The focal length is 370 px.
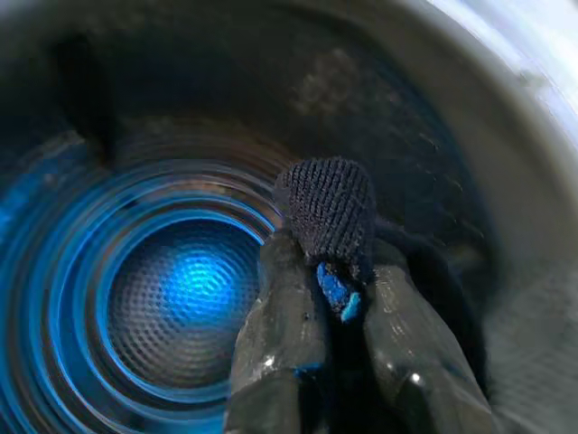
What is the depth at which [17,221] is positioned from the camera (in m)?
0.541

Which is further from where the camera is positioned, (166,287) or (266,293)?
(166,287)

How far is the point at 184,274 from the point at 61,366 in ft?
0.720

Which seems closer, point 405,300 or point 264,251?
point 405,300

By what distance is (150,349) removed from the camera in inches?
23.12

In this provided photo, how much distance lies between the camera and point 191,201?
631 mm

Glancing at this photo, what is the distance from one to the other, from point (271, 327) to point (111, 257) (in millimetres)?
637

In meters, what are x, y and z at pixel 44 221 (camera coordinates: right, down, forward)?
(-0.389, 0.009, 0.575)

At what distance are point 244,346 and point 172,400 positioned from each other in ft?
1.969

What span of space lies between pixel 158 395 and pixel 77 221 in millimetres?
312

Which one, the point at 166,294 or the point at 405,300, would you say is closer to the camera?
the point at 405,300

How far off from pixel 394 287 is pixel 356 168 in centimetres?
3.0

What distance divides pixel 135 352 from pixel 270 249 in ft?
1.950

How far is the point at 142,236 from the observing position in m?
0.623

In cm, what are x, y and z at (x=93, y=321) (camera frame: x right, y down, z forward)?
(-31.7, 16.7, 58.5)

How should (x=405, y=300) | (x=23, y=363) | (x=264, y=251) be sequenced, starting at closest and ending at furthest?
(x=405, y=300), (x=264, y=251), (x=23, y=363)

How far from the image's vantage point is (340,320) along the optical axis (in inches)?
2.66

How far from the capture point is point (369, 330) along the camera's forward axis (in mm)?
63

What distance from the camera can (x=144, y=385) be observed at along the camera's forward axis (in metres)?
0.573

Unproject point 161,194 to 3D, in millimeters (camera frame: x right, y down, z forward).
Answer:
(-221, -36, 620)

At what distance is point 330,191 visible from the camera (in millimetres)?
81

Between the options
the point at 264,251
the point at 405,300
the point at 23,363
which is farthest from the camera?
the point at 23,363

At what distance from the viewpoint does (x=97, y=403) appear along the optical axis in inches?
21.34
